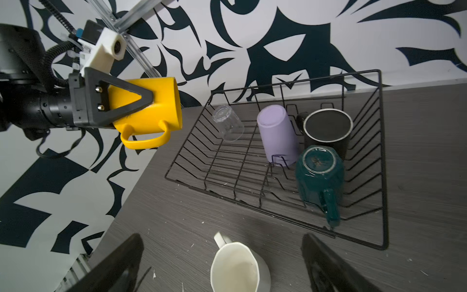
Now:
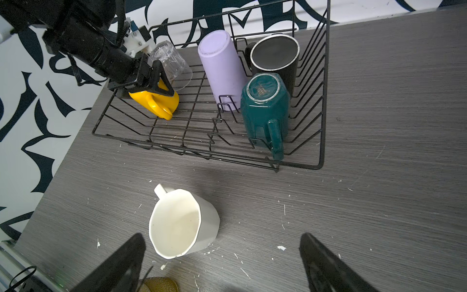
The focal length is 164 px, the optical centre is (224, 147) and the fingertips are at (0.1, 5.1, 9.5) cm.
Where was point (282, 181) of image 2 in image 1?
[337, 247]
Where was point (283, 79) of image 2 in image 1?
[337, 151]
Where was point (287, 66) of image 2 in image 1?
[341, 139]
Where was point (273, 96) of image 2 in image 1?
[330, 170]
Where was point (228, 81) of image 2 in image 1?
[281, 144]
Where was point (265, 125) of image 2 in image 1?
[321, 193]
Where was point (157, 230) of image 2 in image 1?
[216, 278]
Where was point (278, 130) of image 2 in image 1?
[335, 200]
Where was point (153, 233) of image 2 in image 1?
[213, 281]
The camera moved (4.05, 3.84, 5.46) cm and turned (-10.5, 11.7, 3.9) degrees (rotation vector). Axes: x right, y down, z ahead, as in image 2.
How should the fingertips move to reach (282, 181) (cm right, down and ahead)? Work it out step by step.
Same point in image 1: (337, 247)
Lens distortion: small, but non-square pixels can throw off triangulation
Depth by eye ≈ 31.0 cm
Right of the camera ≈ 10.9 cm
Down from the camera ≈ 6.1 cm
Offset = (right, down, depth) − fingertips = (10.9, 6.1, 31.0) − (0.1, 5.1, 9.5) = (10.8, 1.0, 21.5) cm
Between the fingers? no
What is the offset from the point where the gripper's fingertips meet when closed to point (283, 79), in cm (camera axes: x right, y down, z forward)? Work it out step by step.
Same point in image 1: (337, 151)
Lens distortion: small, but non-square pixels can throw off triangulation
Depth by eye ≈ 27.2 cm
Right of the camera ≈ 9.8 cm
Down from the camera ≈ -10.6 cm
Offset = (right, down, depth) − fingertips = (9.8, -10.6, 27.2) − (0.1, 5.1, 9.5) = (9.7, -15.7, 17.7) cm
Between the fingers? no
